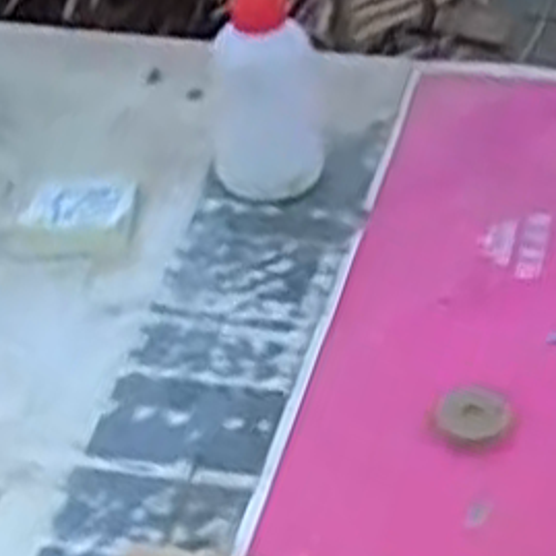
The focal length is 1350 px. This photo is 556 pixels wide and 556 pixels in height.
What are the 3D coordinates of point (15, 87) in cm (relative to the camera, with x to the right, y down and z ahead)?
(-16.8, -12.1, 88.1)

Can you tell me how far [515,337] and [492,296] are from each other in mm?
36

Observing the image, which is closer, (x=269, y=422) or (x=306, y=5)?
(x=269, y=422)

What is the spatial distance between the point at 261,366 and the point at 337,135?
19.0 centimetres

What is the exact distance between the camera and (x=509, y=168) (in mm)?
798

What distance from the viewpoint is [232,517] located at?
1.956 ft

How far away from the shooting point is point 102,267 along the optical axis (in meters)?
0.75

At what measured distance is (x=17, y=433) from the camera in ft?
2.16

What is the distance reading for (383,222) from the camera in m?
0.77

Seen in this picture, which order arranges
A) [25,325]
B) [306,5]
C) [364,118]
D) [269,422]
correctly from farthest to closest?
1. [306,5]
2. [364,118]
3. [25,325]
4. [269,422]

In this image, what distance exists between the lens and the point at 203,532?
23.34 inches

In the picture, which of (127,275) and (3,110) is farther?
(3,110)

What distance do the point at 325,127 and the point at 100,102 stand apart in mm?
176

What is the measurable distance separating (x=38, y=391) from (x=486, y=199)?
0.28m

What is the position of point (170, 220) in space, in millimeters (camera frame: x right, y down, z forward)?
(-61, -33, 776)

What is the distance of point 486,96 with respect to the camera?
86.5 cm

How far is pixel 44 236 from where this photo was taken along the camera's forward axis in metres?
0.77

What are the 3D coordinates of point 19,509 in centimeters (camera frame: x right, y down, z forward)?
(-12.0, 10.7, 61.8)

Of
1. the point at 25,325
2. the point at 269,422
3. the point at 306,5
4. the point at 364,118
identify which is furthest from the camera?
the point at 306,5

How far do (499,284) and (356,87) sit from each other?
18.2 cm

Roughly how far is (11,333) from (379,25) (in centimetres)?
108.0

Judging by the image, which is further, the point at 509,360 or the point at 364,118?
the point at 364,118

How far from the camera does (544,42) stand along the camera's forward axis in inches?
83.98
